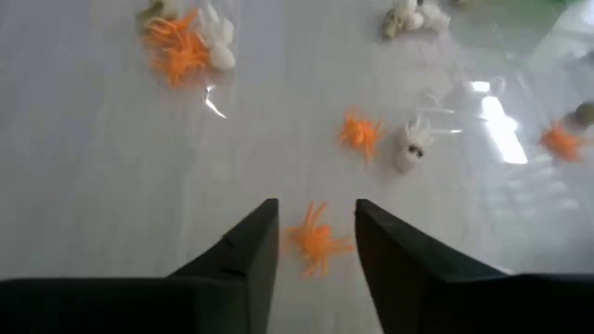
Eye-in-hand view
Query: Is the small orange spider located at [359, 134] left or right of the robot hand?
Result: right
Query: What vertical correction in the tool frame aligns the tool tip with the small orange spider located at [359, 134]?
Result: 14 millimeters up
